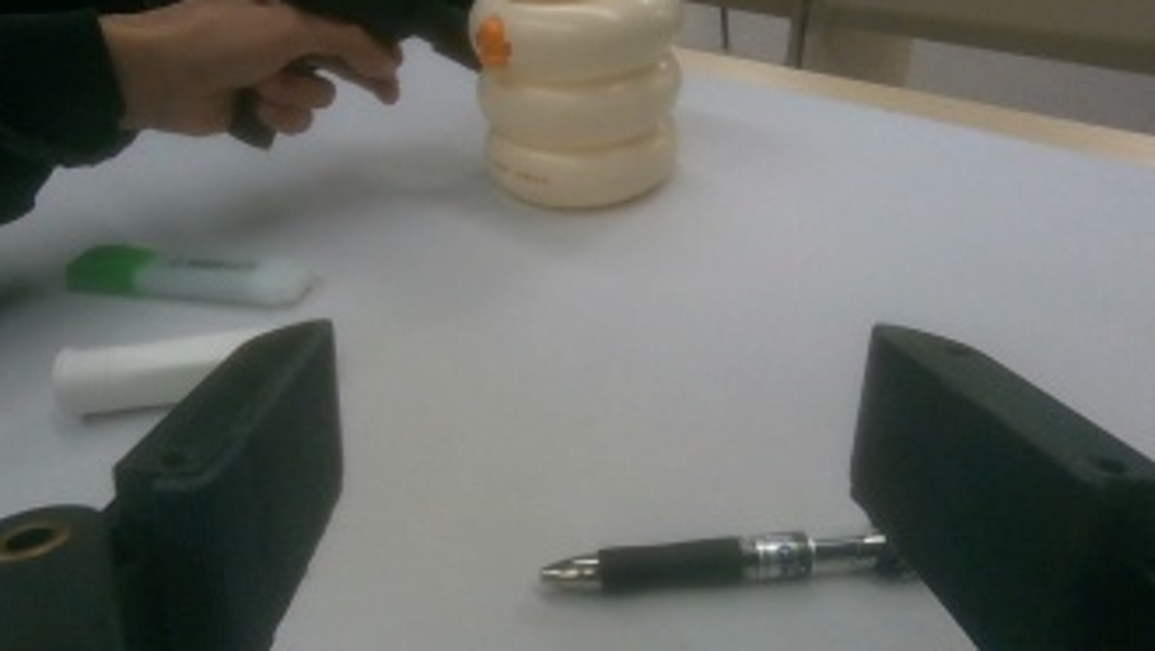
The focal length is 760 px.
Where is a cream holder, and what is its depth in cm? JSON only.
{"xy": [579, 85], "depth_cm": 35.2}
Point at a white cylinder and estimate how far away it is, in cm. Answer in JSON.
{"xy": [145, 372], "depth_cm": 27.6}
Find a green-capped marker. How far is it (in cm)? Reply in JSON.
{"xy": [190, 274], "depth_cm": 34.5}
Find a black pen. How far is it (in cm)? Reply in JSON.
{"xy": [726, 561], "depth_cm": 20.4}
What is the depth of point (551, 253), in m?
0.356
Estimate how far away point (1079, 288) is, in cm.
30.2
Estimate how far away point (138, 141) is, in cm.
51.2
